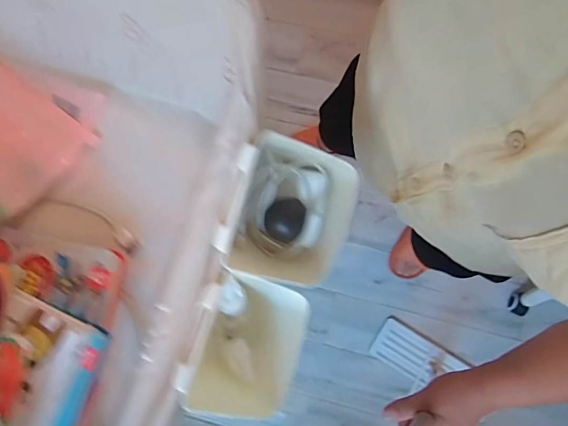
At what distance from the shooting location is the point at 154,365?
0.356 m

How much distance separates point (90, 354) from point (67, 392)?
0.034m

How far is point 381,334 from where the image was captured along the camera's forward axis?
1.214m

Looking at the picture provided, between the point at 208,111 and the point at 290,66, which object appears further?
the point at 290,66

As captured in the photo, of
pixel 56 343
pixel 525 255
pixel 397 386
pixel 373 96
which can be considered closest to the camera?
pixel 525 255

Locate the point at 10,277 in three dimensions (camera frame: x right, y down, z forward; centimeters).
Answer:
(-21.8, 5.2, 33.8)

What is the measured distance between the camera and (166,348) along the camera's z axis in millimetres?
355

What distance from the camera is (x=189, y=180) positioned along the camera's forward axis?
0.414m

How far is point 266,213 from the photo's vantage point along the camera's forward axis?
393 mm

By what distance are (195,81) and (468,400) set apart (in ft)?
1.381

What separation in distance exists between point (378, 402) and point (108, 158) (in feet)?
3.580

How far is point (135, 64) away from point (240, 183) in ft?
0.543

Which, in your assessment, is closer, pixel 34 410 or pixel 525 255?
pixel 525 255

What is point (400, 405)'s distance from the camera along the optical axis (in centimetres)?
45.4

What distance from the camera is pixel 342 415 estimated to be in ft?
4.000

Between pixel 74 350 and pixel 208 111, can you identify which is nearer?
pixel 74 350

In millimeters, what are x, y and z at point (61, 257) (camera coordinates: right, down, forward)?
(-199, 40, 380)

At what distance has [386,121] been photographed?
1.276ft

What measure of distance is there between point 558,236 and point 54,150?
0.426 m

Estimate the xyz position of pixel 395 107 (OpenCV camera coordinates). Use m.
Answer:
(0.092, -0.086, 0.349)

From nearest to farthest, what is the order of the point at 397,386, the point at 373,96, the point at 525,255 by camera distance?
the point at 525,255 < the point at 373,96 < the point at 397,386

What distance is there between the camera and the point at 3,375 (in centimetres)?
30.7

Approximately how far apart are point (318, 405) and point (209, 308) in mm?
1006
